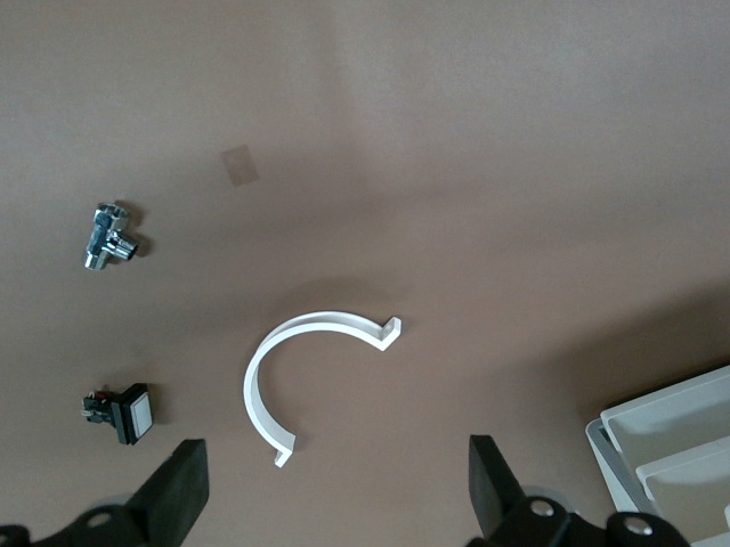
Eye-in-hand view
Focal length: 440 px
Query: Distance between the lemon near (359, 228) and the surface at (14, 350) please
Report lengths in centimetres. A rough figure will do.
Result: lemon not visible
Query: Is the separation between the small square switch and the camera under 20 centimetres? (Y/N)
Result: N
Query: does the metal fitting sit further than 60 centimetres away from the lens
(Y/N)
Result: N
